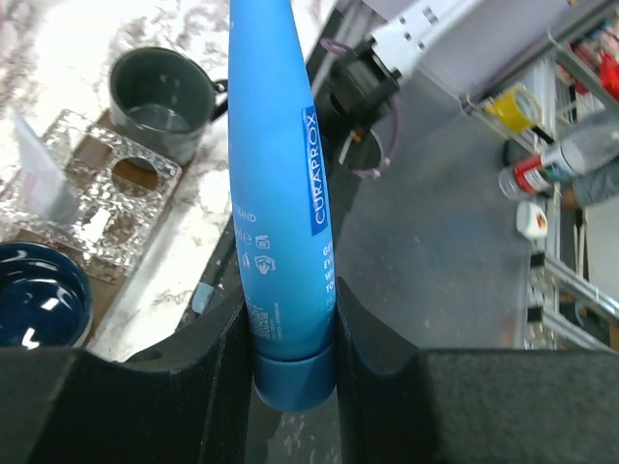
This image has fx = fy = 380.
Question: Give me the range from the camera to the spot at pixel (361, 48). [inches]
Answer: Approx. 16.7 inches.

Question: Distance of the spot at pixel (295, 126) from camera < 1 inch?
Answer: Nope.

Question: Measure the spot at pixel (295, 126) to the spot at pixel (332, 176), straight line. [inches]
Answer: Approx. 18.1 inches.

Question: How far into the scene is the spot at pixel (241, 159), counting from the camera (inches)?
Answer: Approx. 3.6 inches.

